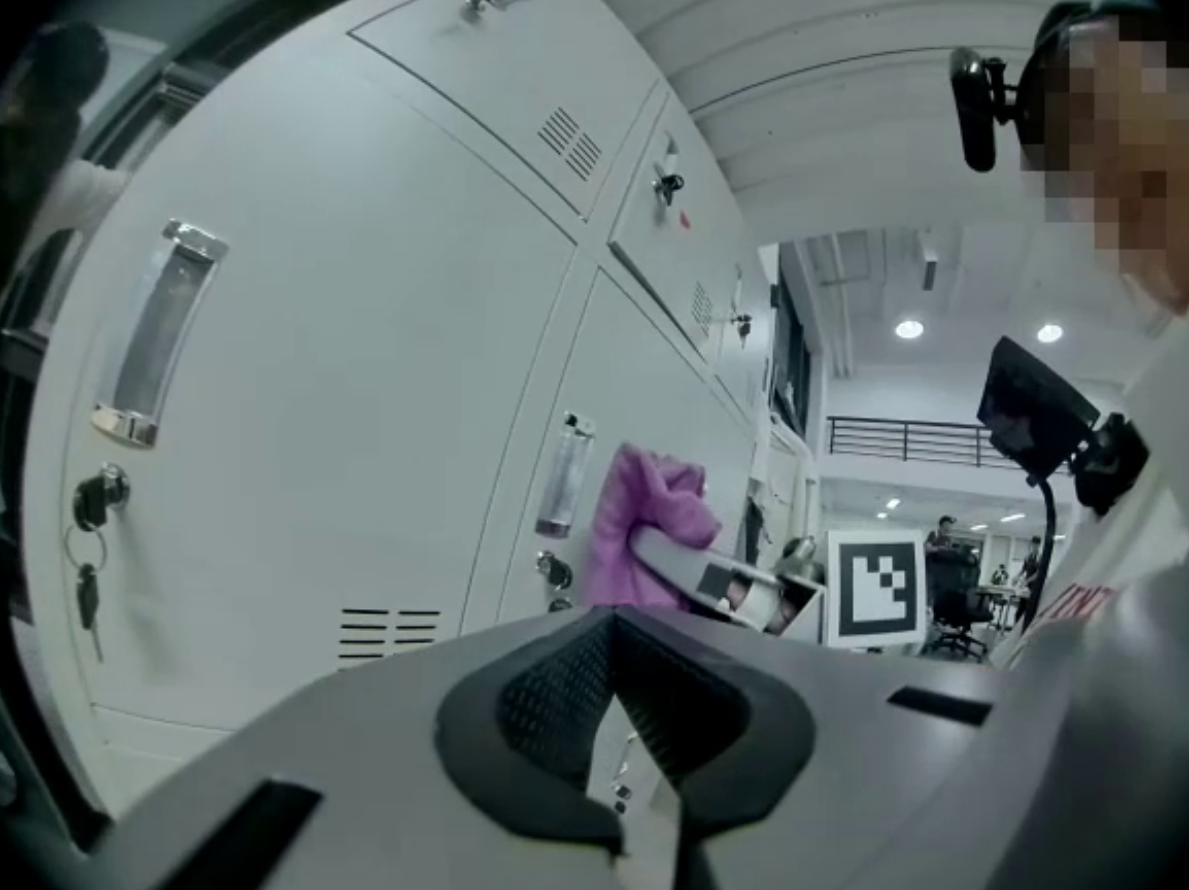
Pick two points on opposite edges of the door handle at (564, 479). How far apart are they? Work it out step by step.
True span ≈ 10.8 cm
Edges: (550, 537), (580, 419)
Span in pixels = √((580 − 550)² + (537 − 419)²) = 122 px
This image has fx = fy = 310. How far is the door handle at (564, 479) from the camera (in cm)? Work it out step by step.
Depth = focal length × true span / span in pixels = 310 × 10.8 / 122 = 27.4 cm
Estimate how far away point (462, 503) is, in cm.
20.0
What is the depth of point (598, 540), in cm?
21.3
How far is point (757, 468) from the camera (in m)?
1.35
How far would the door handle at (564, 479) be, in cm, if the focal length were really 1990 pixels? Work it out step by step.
Depth = focal length × true span / span in pixels = 1990 × 10.8 / 122 = 176.2 cm
